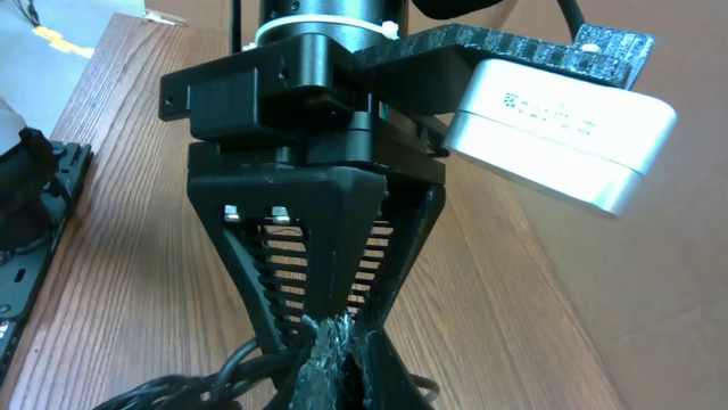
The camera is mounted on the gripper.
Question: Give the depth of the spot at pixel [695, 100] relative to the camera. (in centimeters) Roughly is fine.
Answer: 49cm

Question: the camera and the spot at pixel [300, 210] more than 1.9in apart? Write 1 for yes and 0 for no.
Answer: 1

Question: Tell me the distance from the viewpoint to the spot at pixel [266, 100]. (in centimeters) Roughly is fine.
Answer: 9cm

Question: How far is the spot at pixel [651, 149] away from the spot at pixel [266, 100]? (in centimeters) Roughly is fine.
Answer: 8cm

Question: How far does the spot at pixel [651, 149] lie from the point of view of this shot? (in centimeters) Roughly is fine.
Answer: 7cm

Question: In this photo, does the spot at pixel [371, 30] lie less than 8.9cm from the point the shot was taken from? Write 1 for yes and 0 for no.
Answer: 0

